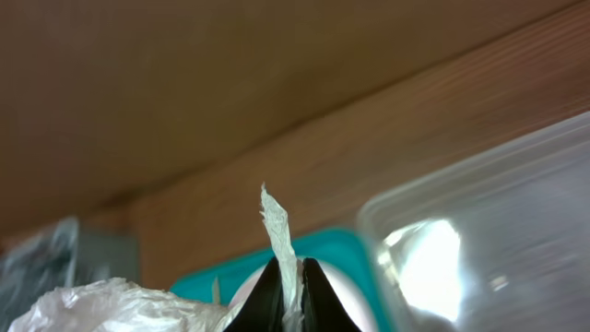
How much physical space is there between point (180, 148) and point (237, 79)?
14.9 centimetres

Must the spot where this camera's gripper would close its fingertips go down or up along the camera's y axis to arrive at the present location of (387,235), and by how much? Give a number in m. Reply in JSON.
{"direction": "down", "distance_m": 0.047}

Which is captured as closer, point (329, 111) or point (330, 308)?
point (330, 308)

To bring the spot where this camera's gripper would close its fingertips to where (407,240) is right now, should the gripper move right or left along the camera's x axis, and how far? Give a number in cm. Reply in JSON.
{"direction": "right", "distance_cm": 13.1}

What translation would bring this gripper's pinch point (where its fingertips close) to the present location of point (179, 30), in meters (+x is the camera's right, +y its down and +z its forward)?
(-0.109, -0.164, 0.192)

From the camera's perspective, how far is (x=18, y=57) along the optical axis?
27.0 cm

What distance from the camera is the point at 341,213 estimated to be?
384 millimetres

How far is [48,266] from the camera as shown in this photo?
42.3 cm

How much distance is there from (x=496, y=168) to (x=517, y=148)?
0.034 metres

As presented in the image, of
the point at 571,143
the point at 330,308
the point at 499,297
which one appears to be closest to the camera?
the point at 330,308

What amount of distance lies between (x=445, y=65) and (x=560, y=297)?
0.981 ft

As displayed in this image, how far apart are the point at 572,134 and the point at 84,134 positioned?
562 mm

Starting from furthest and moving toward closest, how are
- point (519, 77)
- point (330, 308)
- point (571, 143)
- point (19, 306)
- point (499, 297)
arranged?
1. point (19, 306)
2. point (519, 77)
3. point (571, 143)
4. point (499, 297)
5. point (330, 308)

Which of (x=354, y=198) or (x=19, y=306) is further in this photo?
(x=19, y=306)

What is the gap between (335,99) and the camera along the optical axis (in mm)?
433

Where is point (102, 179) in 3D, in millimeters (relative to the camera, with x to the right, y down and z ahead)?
(-288, 22, 450)

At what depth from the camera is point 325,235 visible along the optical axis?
1.221 feet

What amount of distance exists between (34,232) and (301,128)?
0.528 metres

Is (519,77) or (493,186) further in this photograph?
(519,77)

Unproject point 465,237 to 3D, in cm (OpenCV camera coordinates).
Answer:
(18.5, 7.8, 31.7)

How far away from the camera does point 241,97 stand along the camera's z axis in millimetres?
382

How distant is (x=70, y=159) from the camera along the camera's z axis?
0.397 meters

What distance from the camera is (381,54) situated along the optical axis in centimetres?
38.5

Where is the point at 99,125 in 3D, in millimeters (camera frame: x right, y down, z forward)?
(-235, -47, 360)

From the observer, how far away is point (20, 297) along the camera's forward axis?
43.9cm

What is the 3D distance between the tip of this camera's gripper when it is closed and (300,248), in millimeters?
284

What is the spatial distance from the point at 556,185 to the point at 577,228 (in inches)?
1.74
